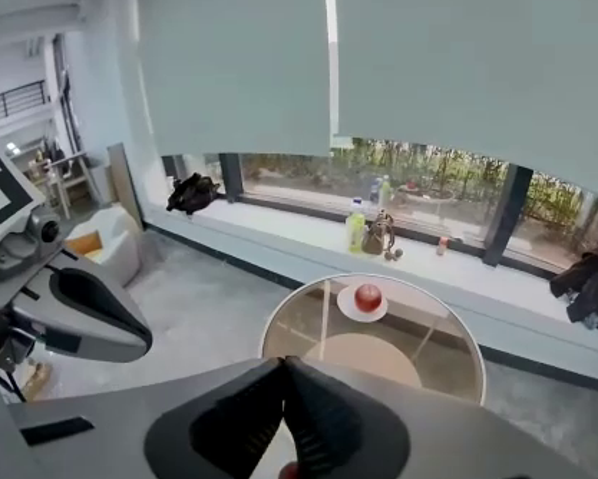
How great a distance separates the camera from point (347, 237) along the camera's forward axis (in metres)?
1.096

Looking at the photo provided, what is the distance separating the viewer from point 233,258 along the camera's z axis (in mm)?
1671

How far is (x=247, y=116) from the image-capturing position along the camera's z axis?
4.050ft

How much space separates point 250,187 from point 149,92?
1380 mm

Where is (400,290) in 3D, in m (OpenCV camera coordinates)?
(0.374, 0.183, 0.749)

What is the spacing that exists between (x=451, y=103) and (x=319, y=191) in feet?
3.098

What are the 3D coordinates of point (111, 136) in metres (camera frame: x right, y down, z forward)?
(-2.192, -1.254, 1.913)

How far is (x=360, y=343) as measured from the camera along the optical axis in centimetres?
58.7

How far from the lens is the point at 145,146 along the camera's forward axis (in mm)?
1824

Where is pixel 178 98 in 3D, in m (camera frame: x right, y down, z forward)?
(-0.948, -1.157, 1.431)

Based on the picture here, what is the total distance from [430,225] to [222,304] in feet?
4.576

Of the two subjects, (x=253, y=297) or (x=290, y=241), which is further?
(x=253, y=297)

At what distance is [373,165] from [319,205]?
439 millimetres

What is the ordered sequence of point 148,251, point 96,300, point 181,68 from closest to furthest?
point 96,300 < point 181,68 < point 148,251

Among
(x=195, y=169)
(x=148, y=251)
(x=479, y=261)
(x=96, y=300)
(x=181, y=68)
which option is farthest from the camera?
(x=195, y=169)

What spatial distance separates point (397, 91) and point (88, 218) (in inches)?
143.29

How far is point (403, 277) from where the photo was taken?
96.8 cm

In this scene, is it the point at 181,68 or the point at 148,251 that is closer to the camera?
the point at 181,68

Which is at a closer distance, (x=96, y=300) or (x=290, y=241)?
(x=96, y=300)

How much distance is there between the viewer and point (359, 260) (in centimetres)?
105.9

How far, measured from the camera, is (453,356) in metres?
0.518

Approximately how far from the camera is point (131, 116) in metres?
1.603

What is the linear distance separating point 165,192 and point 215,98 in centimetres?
134.5
